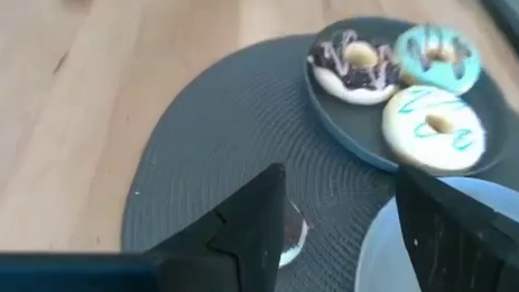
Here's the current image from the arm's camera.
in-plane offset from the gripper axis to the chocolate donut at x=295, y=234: 1.5 centimeters left, then 9.1 centimeters down.
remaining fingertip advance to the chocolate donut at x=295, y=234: 9.9 centimeters.
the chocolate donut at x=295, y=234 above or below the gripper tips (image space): Below.
